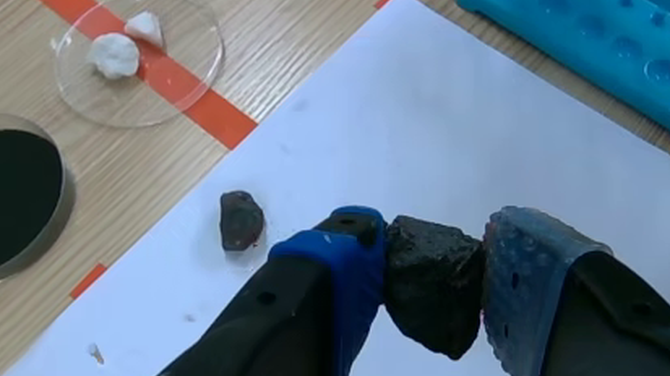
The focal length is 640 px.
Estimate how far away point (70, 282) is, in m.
0.293
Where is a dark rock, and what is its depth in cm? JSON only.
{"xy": [433, 263], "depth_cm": 14.1}
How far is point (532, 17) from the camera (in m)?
0.334
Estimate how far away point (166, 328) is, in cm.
28.3
